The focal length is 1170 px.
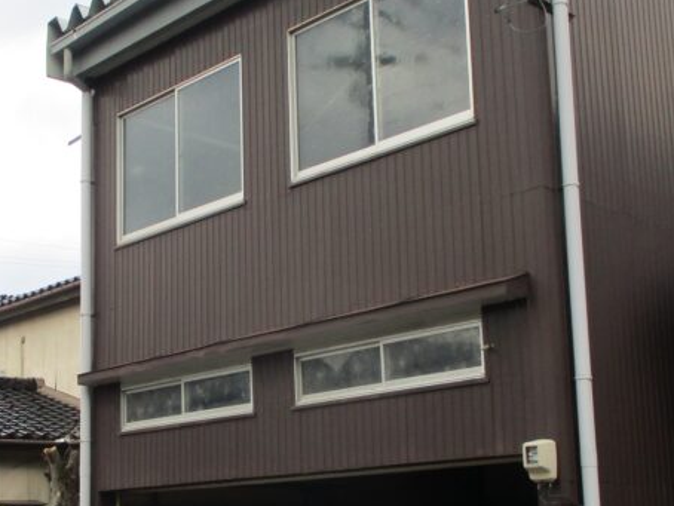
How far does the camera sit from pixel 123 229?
10755mm

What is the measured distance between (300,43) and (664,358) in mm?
3714

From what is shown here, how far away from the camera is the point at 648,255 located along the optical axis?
8.06 m

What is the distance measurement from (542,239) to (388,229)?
1308mm

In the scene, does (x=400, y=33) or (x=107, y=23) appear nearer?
(x=400, y=33)

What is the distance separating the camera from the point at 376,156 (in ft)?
27.8

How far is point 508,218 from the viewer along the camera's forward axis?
757 cm

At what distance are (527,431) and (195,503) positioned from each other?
4675 mm

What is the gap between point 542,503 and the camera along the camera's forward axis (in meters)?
6.93

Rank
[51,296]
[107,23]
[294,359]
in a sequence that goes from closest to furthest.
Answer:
[294,359], [107,23], [51,296]

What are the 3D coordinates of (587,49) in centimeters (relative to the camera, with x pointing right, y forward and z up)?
(163, 798, 132)

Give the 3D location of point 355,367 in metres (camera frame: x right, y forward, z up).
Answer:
(0.13, 8.37, -0.82)

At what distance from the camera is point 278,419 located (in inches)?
348

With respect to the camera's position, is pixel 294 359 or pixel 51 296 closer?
pixel 294 359

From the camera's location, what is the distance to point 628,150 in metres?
8.08

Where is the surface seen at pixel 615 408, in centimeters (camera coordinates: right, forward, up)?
(172, 735, -97)

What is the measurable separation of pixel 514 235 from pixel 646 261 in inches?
43.3

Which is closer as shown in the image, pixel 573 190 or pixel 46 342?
pixel 573 190

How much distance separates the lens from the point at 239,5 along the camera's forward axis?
390 inches

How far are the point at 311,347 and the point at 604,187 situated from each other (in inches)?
94.1

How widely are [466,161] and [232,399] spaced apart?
2.84 m

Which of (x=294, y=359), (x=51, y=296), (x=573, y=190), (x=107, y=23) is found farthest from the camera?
(x=51, y=296)

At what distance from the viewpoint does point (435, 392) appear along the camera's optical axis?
7.77 metres
